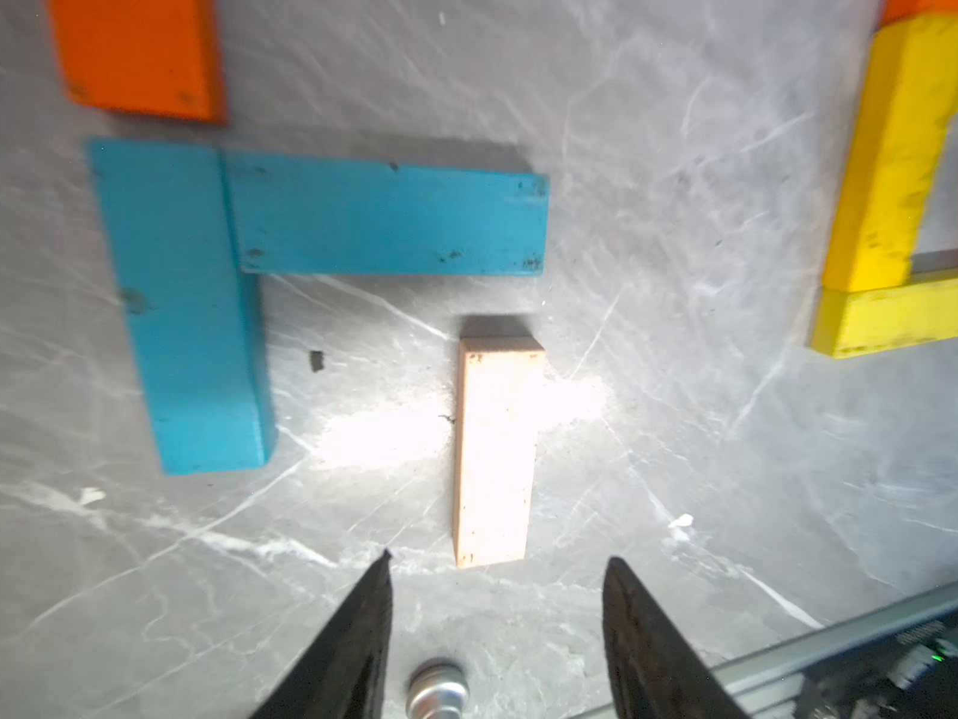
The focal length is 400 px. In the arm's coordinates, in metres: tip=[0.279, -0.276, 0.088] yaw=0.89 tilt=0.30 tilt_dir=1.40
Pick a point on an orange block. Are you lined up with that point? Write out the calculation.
Orange block: pixel (136, 48)
Spot straight below the gripper: (460, 448)
Offset right in the image ≈ -0.071 m
Offset up in the image ≈ 0.112 m
Image right, in the arm's axes = (cos(yaw), sin(yaw)) = (cos(0.89), sin(0.89)) = (0.629, 0.777)
Image up, in the arm's axes = (-sin(yaw), cos(yaw)) = (-0.777, 0.629)
Move = offset right · image right + offset up · image up = -0.071 · (0.629, 0.777) + 0.112 · (-0.777, 0.629) = (-0.132, 0.015) m
Goal = tip + move = (0.279, -0.276) + (-0.132, 0.015) = (0.147, -0.261) m
Length of the move = √((-0.132)² + 0.015²) = 0.133 m
Lined up (within 0.02 m)? 0.133 ≥ 0.02, so no
